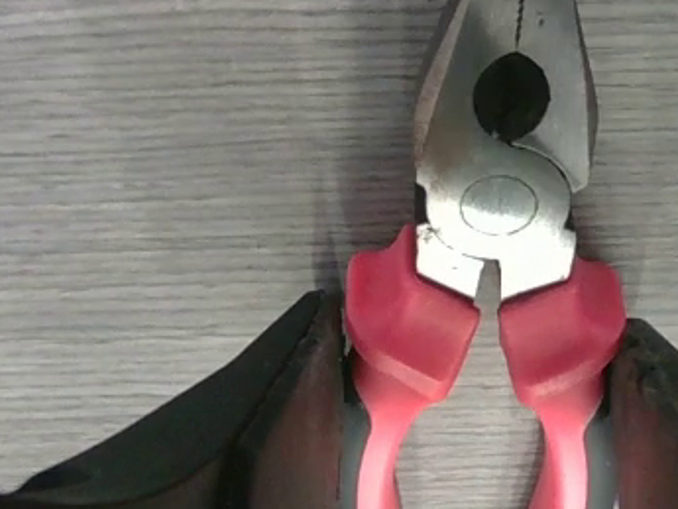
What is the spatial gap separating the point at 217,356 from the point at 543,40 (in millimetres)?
93

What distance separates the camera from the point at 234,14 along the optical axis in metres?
0.120

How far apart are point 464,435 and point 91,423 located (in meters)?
0.075

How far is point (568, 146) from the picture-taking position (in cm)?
10.9

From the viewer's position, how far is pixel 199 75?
0.418 ft

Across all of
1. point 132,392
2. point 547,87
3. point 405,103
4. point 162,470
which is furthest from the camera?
point 132,392

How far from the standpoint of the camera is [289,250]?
14.7 centimetres

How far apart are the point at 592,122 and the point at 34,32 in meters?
0.078

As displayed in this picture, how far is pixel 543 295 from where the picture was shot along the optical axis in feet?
0.411

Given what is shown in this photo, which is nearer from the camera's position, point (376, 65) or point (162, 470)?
point (162, 470)

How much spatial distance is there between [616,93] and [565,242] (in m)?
0.023

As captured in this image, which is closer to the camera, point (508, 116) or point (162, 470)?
point (162, 470)

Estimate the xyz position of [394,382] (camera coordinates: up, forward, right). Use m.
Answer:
(-0.020, 0.133, 0.009)

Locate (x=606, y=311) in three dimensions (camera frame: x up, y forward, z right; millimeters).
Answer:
(-9, 126, 41)

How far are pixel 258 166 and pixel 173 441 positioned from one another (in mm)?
57

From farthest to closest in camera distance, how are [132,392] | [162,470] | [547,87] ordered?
[132,392], [547,87], [162,470]

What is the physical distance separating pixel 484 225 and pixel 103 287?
0.240 feet

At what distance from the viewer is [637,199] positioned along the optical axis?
0.131 metres

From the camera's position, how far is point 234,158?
13.6 centimetres

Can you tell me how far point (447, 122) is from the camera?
0.109 m

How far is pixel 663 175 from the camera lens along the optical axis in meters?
0.128

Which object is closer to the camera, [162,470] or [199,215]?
[162,470]

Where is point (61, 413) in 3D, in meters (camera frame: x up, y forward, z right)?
(-0.031, 0.183, -0.054)
